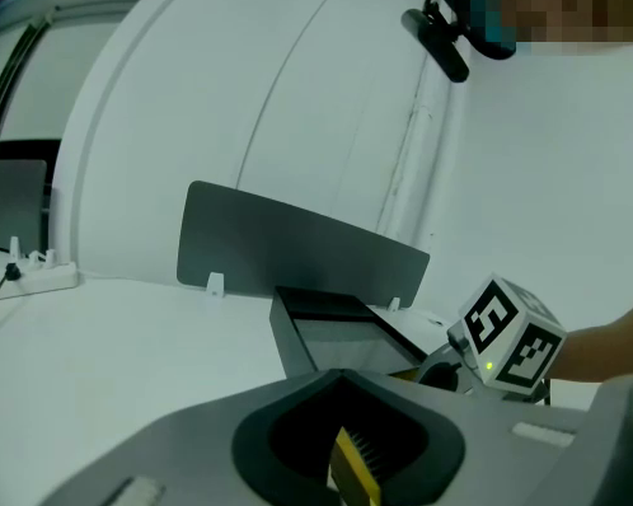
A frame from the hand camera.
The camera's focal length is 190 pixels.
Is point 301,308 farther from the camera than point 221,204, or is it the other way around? Point 221,204
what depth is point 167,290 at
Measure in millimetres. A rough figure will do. 386 mm
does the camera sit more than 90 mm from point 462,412 No
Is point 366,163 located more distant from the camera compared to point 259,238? Yes
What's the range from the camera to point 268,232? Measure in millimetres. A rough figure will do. 452 mm
